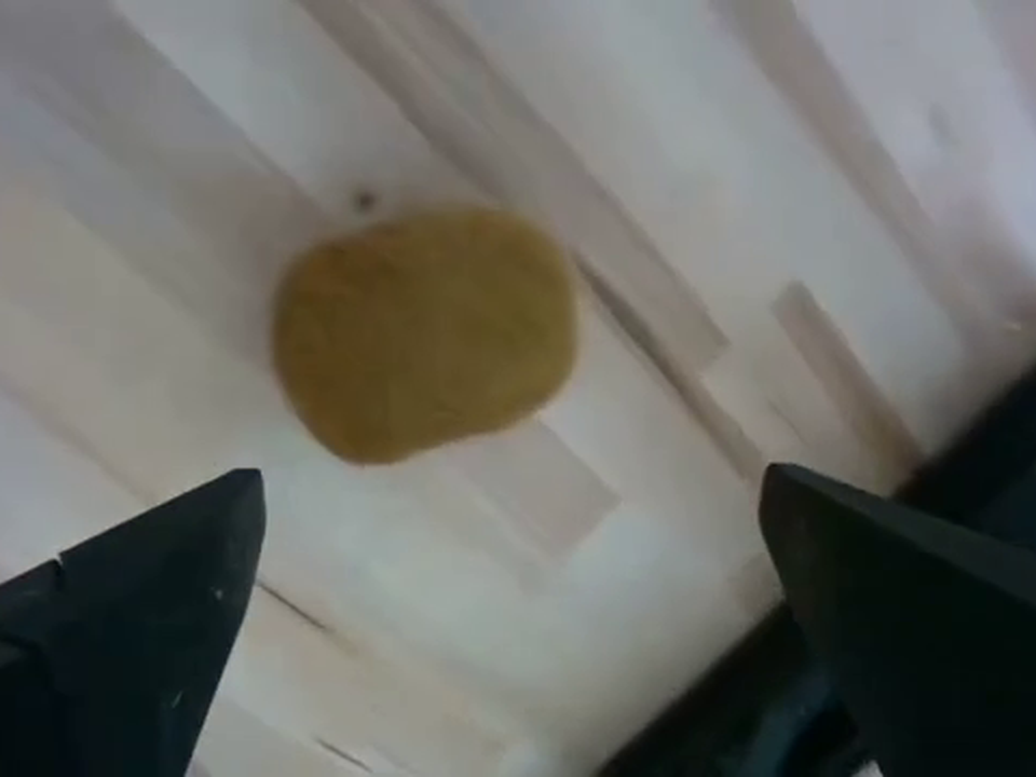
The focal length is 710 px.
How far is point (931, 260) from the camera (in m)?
0.223
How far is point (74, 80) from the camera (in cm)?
16.2
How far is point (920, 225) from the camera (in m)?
0.219
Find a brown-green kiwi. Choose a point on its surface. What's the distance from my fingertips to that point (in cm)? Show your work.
Where the fingertips would meet: pixel (532, 505), depth ~ 10.9 cm
Brown-green kiwi: pixel (421, 331), depth ~ 14.6 cm
Forward = object depth - fingertip depth = 14.6 - 10.9 = 3.7 cm
Right of the fingertips ~ -1.9 cm
Down from the fingertips ~ -3.0 cm
Distance = sqrt(forward**2 + right**2 + down**2) = sqrt(3.7**2 + (-1.9)**2 + (-3.0)**2) = 5.1 cm
